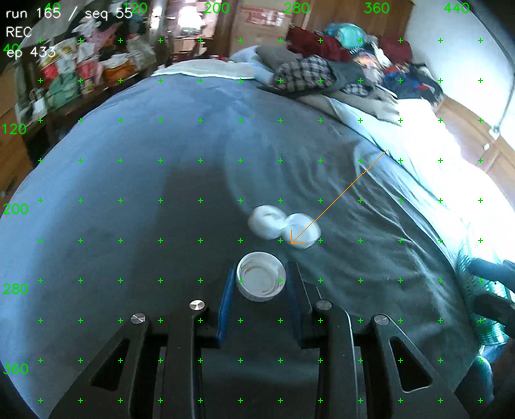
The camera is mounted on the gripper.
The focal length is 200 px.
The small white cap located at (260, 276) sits 12.1 cm from the camera.
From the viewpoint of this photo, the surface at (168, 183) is 18.9 cm away.
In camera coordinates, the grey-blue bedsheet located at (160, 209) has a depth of 16.4 cm.
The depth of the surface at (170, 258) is 13.7 cm.
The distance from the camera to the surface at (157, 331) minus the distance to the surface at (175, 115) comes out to -23.9 cm.
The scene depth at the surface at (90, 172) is 17.0 cm.
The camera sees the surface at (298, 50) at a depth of 103.1 cm.
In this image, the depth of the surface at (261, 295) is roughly 11.4 cm.
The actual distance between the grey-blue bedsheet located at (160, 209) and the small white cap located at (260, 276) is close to 10.9 cm.
